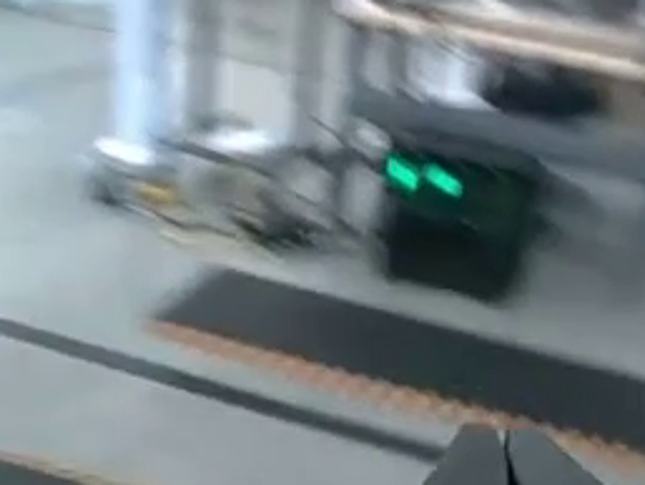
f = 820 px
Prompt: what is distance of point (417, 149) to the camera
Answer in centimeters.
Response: Point (417, 149) sits about 268.9cm away.

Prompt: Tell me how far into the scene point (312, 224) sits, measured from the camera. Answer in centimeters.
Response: I'd say 308.4cm.

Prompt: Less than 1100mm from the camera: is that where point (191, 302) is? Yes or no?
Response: no

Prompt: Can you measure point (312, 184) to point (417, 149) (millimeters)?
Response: My estimate is 721mm.

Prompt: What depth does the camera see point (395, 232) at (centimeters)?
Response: Point (395, 232) sits about 280.4cm away.

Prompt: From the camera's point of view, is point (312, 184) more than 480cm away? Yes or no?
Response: no

